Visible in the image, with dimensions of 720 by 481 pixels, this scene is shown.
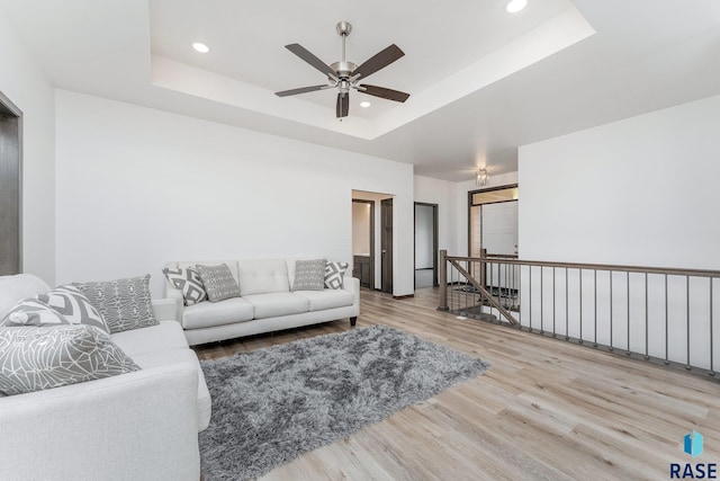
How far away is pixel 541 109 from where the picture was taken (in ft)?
11.4

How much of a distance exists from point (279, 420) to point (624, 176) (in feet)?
15.4

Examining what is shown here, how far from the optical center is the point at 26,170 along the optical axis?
2.46 meters

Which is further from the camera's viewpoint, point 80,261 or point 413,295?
point 413,295

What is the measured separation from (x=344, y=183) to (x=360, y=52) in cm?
239

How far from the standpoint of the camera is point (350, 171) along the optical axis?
206 inches

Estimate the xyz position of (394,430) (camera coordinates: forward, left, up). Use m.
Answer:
(1.84, -0.21, -1.16)

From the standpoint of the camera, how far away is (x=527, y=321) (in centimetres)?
488

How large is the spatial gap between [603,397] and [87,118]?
17.7 ft

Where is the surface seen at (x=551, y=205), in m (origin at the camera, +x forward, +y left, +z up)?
(4.52, -2.86, 0.52)

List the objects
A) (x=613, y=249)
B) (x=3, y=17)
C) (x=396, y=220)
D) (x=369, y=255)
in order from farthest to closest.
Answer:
(x=369, y=255), (x=396, y=220), (x=613, y=249), (x=3, y=17)

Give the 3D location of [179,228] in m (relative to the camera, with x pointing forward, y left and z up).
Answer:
(3.73, 2.23, 0.15)

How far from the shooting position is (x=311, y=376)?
8.17ft

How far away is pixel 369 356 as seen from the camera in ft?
9.55

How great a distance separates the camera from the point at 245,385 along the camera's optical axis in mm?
2322

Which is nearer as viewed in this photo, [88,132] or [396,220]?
[88,132]

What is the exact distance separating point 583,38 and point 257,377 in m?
3.63

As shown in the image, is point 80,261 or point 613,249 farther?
point 613,249

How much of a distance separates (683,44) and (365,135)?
330 cm

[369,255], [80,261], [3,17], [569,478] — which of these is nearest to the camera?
[569,478]

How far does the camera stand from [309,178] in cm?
476

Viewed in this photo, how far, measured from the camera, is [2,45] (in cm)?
205

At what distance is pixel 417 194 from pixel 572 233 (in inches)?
135
